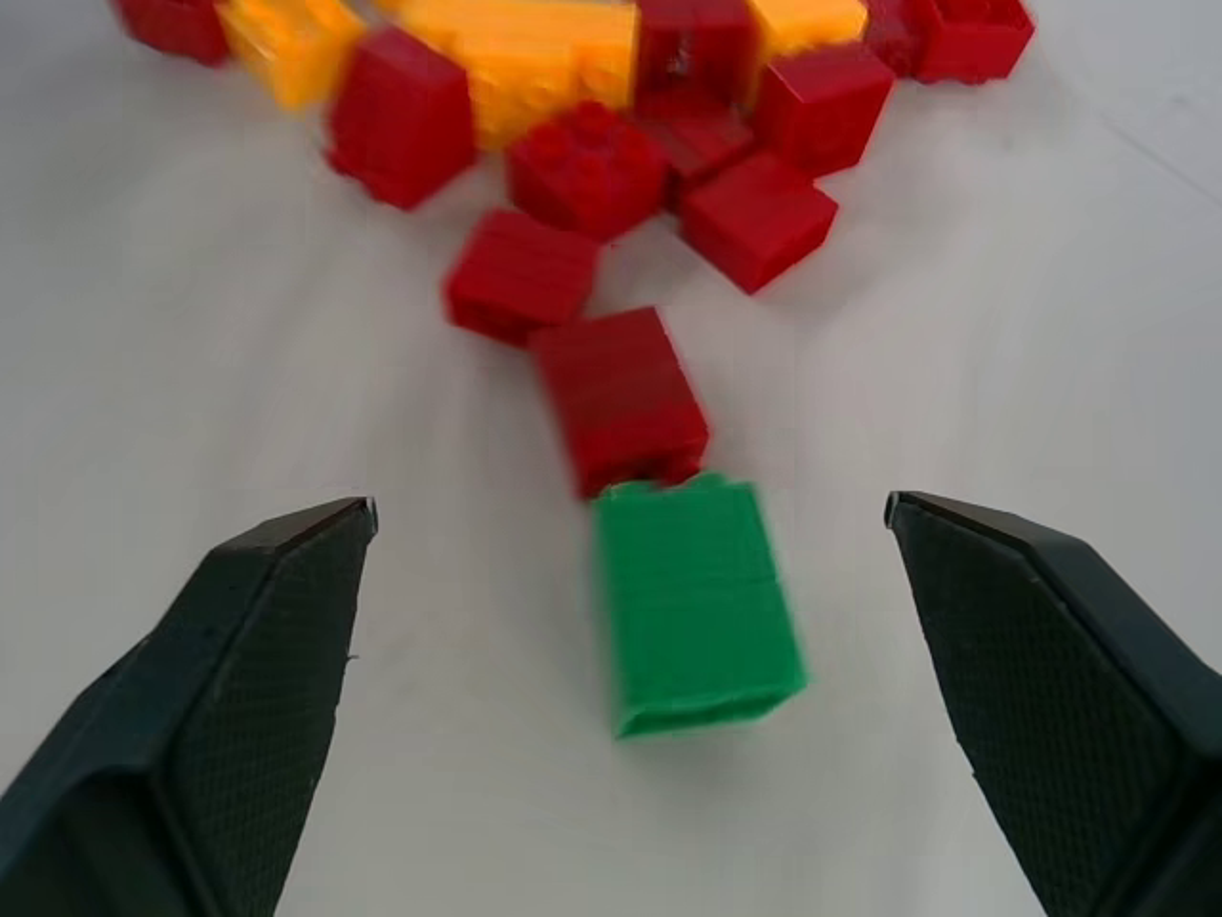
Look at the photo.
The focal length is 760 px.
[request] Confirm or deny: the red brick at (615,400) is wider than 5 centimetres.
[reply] Nope
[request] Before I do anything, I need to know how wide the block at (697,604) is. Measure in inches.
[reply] 1.3 inches
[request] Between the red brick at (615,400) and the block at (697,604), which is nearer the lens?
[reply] The block
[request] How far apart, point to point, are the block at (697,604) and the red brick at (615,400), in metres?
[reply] 0.054 metres
